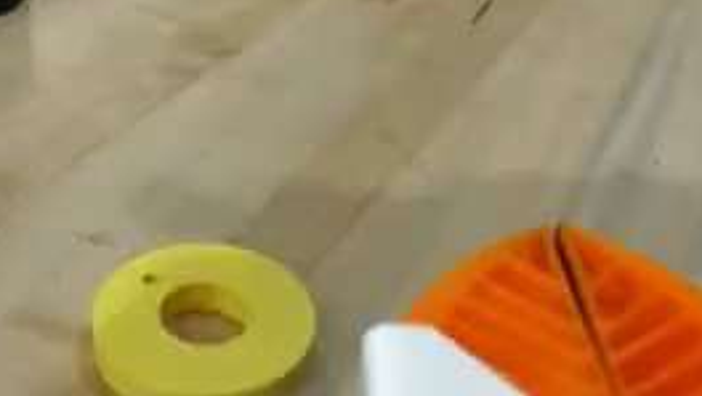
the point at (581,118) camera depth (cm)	59
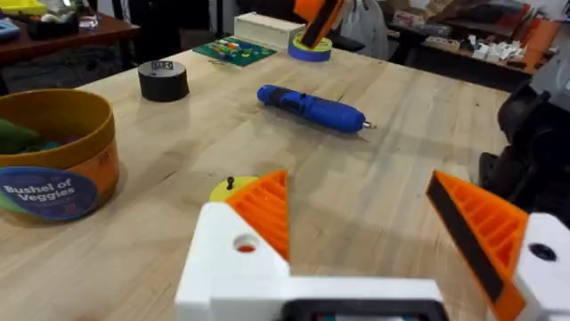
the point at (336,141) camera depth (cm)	55
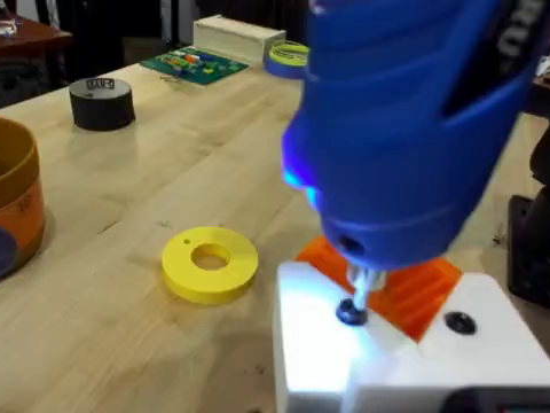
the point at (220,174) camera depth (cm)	54
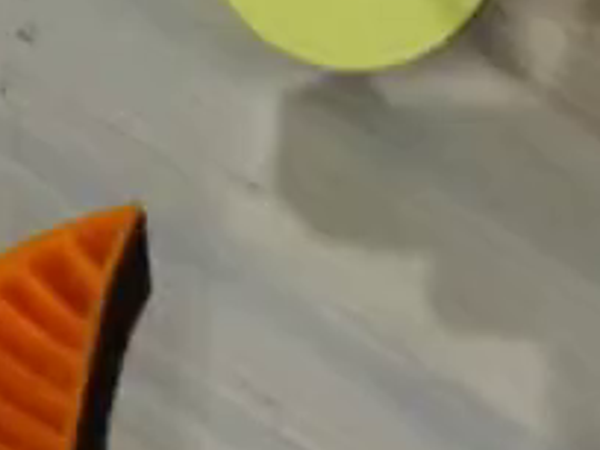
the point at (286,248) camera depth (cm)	36
